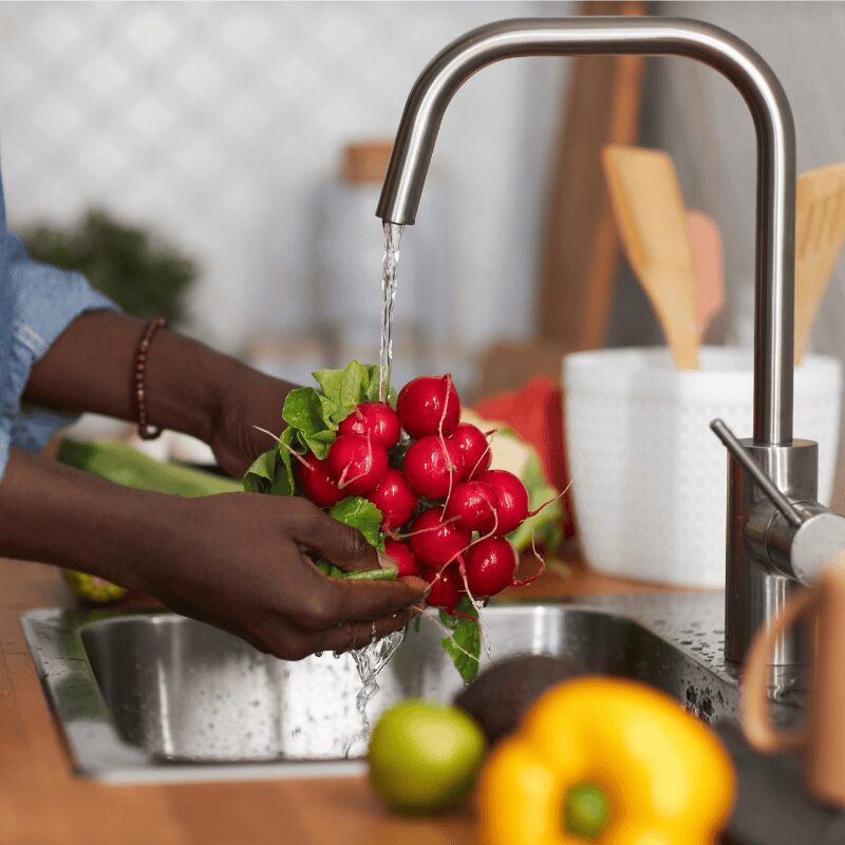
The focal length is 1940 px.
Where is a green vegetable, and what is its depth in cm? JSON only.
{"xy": [142, 469], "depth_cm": 147.9}
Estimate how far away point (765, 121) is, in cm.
113.0
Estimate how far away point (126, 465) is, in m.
1.486
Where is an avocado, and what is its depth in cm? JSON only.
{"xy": [512, 690], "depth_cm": 102.2}
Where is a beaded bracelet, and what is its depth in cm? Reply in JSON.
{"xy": [141, 379], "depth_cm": 143.0}
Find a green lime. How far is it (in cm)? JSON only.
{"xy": [424, 756], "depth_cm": 98.0}
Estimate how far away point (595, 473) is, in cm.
146.2
